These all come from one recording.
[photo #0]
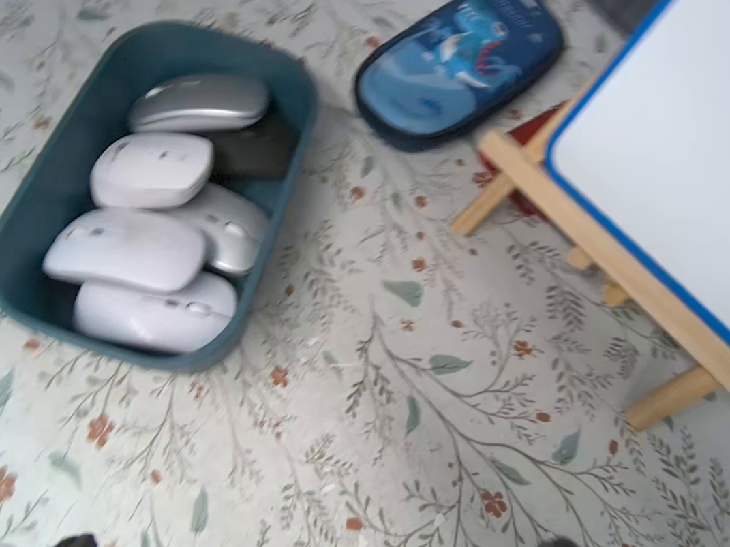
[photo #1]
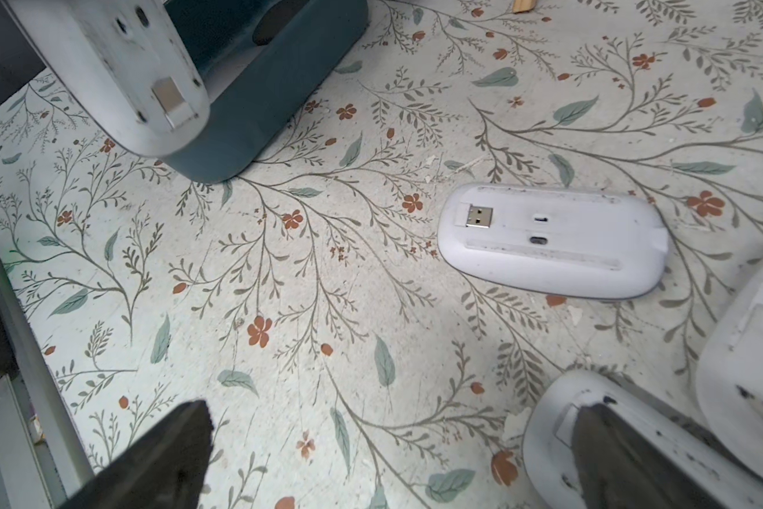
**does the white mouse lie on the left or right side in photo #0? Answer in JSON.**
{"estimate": "left"}

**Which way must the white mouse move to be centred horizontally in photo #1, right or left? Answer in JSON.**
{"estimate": "left"}

